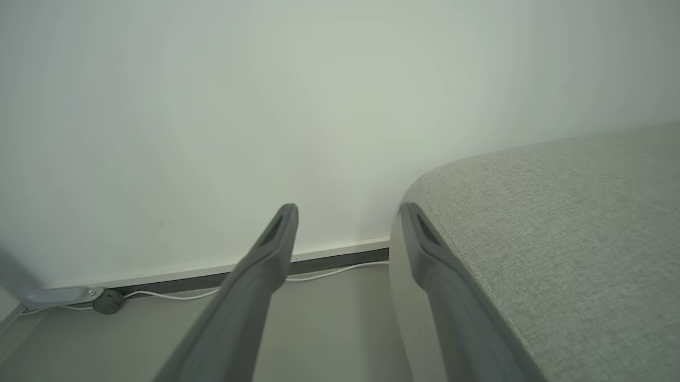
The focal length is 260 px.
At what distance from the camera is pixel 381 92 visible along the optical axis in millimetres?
419

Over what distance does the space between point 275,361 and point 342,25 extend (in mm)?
546

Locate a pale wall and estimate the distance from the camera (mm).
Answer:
(266, 105), 415 mm

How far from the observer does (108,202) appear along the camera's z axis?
480 millimetres

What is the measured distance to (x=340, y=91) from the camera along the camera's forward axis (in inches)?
16.27

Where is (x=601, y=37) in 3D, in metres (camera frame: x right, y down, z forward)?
(0.407, -0.241, 0.387)

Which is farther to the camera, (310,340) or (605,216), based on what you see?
(310,340)

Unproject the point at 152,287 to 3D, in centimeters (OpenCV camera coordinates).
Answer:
(-43.3, 22.3, 59.1)

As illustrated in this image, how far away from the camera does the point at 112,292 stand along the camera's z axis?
0.58m

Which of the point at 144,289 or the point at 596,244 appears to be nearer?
the point at 596,244

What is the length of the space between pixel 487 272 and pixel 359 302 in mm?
373

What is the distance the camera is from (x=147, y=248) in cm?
54.6

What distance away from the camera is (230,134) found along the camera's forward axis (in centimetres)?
43.5

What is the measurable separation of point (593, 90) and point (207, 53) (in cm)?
62.8

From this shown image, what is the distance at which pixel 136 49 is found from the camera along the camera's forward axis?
356 millimetres

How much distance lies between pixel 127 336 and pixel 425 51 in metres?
0.78

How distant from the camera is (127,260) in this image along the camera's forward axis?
0.56 m

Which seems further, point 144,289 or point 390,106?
point 144,289

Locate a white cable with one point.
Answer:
[345, 269]
